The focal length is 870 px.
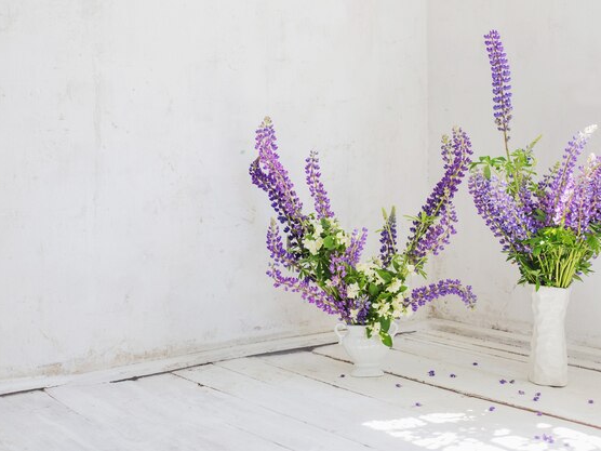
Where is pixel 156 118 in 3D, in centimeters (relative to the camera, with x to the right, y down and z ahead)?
(-48, -36, 290)

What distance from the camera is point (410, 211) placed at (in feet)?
11.9

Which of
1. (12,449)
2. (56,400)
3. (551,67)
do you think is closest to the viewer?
(12,449)

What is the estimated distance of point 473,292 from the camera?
3.52 m

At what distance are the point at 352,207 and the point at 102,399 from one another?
1309mm

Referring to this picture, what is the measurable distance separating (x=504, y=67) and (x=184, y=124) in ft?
3.52

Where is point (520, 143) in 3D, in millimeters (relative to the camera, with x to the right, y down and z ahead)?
(834, -311, 3305)

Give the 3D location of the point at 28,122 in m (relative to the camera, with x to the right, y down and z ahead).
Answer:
(-0.83, -0.31, 2.64)

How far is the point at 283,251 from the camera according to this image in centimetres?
282

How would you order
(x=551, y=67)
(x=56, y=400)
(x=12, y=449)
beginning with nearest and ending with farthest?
1. (x=12, y=449)
2. (x=56, y=400)
3. (x=551, y=67)

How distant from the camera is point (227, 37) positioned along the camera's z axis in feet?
10.0

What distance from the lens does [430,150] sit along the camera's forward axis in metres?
3.67

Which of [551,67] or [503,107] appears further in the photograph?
[551,67]

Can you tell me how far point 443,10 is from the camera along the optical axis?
3.58 meters

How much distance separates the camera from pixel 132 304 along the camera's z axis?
2.90 metres

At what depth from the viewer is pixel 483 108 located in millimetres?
3449

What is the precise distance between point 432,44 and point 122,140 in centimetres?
147

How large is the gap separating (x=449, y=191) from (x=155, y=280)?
1.02 meters

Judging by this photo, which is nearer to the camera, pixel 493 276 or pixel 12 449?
pixel 12 449

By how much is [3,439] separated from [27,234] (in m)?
0.68

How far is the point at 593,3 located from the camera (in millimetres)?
3028

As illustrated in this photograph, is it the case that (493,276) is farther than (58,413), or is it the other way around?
(493,276)

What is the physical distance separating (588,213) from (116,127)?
4.89 feet
